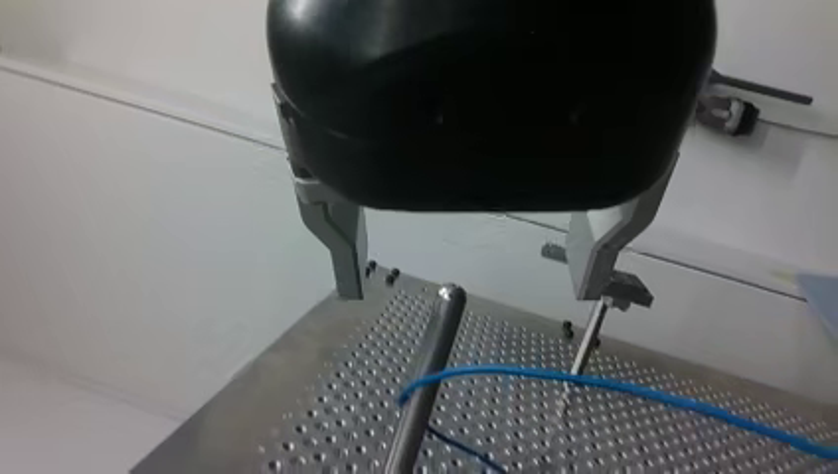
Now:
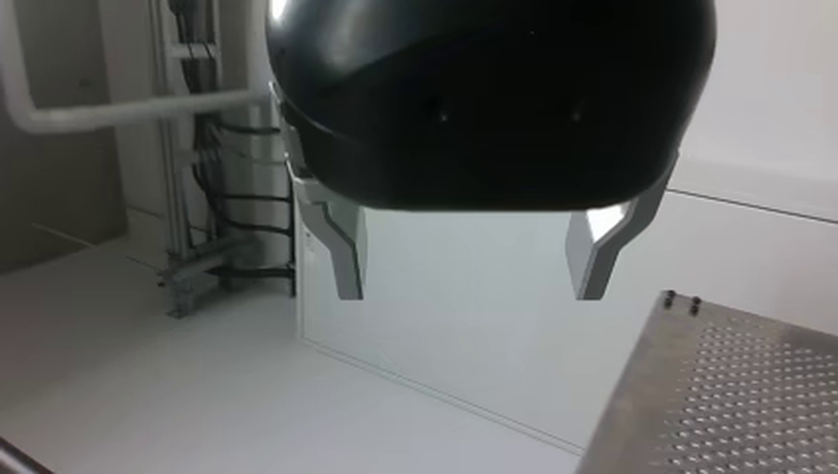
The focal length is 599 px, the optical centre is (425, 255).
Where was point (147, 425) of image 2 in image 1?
out of view
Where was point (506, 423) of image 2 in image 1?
hidden
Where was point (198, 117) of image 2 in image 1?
out of view
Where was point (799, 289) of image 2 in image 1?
[507, 286]
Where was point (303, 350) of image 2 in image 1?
out of view
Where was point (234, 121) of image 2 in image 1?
out of view
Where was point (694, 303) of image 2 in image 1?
[392, 274]
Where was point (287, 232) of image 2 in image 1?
out of view
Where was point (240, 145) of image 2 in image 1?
out of view
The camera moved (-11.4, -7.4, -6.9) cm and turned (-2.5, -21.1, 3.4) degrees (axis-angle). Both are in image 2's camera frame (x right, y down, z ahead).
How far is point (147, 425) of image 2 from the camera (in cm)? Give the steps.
In image 1: out of view, so can't triangulate
Depth by eye: about 145.9 cm
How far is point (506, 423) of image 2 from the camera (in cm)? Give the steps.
In image 1: hidden, so can't triangulate
Depth by eye: about 155.0 cm
